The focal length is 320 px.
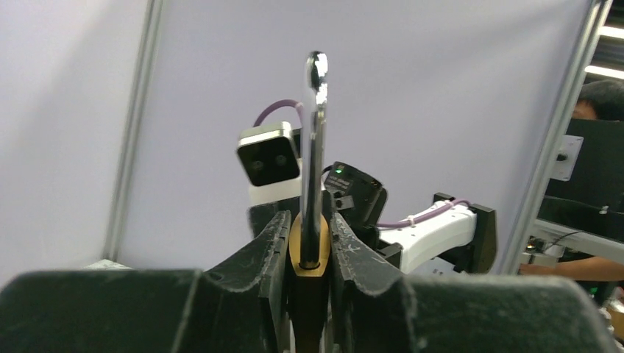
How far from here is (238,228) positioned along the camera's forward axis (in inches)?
33.96

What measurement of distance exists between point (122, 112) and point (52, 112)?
0.190 m

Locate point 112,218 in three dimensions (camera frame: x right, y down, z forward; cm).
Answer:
(-57.8, 11.0, 90.1)

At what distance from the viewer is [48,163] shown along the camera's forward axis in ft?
2.231

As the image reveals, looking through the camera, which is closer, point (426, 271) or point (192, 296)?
point (192, 296)

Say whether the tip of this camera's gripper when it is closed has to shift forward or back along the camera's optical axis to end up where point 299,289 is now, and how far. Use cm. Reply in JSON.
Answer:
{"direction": "back", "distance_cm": 4.4}

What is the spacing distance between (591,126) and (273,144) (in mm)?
895

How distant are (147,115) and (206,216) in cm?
33.0

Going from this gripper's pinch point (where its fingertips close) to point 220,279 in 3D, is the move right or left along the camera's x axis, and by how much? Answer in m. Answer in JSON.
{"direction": "left", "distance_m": 0.019}

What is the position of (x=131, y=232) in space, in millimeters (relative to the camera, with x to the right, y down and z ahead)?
(-534, 155, 920)

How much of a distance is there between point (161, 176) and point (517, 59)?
3.116ft

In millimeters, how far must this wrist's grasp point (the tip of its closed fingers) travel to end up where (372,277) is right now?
76

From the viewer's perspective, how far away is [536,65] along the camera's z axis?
708 mm

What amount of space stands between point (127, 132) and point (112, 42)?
235 millimetres

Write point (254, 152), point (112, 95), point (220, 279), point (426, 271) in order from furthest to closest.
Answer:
point (112, 95), point (426, 271), point (254, 152), point (220, 279)

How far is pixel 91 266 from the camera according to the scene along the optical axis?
85.2 centimetres

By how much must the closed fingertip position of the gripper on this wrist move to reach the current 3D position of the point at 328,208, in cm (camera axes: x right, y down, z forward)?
(1.2, 0.0, 6.1)

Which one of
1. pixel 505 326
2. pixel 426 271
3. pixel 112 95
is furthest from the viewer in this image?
pixel 112 95

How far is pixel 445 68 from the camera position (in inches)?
29.14

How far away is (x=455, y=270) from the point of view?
497 mm

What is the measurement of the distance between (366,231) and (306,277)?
0.728 ft

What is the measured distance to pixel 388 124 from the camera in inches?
30.37

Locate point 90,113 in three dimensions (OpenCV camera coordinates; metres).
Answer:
(-0.532, -0.158, 0.749)

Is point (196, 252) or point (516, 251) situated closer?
point (516, 251)

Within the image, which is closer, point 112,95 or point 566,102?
point 566,102

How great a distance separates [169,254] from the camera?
0.904 metres

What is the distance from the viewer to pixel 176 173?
882mm
